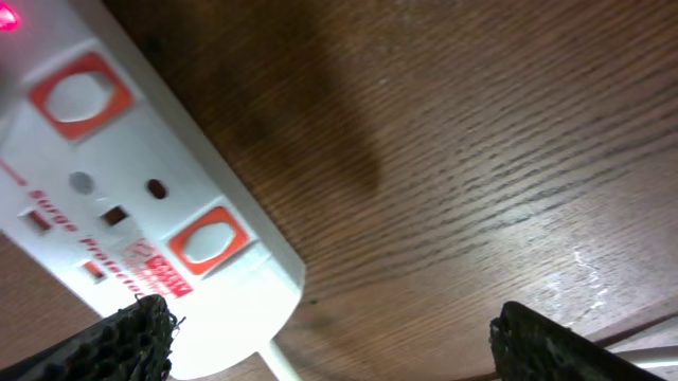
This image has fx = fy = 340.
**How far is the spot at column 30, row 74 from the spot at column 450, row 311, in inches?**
It comes to 6.8 inches.

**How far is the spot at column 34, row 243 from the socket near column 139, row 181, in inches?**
It comes to 1.7 inches.

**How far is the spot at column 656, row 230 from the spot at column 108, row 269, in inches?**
It comes to 8.1 inches.

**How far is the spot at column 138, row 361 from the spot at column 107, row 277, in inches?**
It comes to 1.8 inches.

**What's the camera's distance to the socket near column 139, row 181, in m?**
About 0.102 meters from the camera.

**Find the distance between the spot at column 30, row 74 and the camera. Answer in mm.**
It's 89 millimeters away.

